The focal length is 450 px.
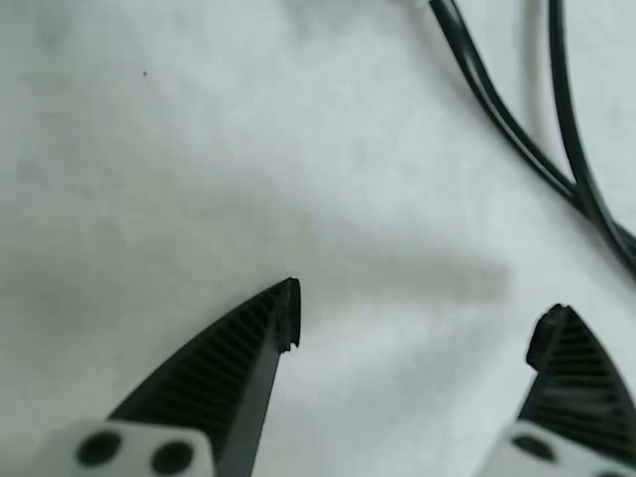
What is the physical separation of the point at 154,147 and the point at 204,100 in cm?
1.8

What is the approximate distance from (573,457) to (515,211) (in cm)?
7.5

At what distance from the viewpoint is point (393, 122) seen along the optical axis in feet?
0.40

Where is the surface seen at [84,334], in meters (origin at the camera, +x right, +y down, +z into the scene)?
(-0.069, 0.027, 0.129)

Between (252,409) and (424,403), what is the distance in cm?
6.9

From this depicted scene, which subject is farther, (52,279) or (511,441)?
(52,279)

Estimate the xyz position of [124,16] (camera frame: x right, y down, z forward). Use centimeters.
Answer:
(-5.0, -5.5, 11.1)

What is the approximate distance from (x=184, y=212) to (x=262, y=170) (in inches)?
0.96

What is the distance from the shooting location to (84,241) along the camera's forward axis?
0.12m

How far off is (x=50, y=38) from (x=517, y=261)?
13.9cm

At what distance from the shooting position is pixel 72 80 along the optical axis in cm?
11.4

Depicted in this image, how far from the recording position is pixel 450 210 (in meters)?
0.13

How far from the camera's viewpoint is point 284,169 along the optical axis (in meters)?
0.12

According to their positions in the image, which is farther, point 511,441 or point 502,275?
point 502,275

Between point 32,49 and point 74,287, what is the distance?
2.47 inches

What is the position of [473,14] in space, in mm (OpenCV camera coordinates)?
(38, -58, 116)

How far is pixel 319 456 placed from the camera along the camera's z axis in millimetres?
143

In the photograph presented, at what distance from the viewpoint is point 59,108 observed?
115 millimetres

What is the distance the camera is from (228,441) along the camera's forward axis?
0.251 feet

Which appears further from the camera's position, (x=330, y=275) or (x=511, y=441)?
(x=330, y=275)

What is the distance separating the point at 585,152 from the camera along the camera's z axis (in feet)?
0.39
